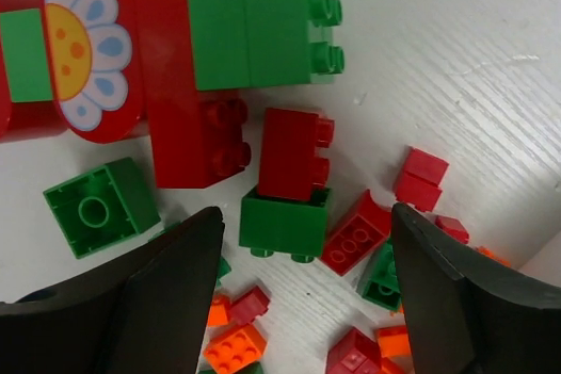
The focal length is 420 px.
> To put the green brick near x=21, y=33 where the small green lego near x=293, y=13 is, should it go right or left in the photo?
[A] left
[B] right
[B]
> Will moving the gripper forward by 1cm overshoot the small green lego near x=293, y=13 at the fingertips?
[A] No
[B] Yes
[A]
